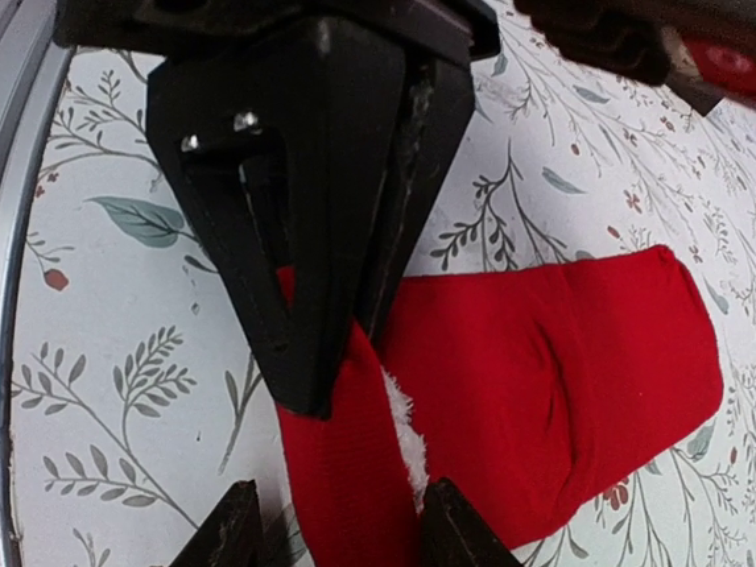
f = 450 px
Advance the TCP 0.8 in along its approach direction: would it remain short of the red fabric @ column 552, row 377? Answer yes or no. Yes.
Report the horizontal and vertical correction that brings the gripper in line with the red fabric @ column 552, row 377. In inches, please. Right 2.7 in / up 0.0 in.
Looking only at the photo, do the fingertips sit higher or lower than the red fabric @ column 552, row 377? Lower.
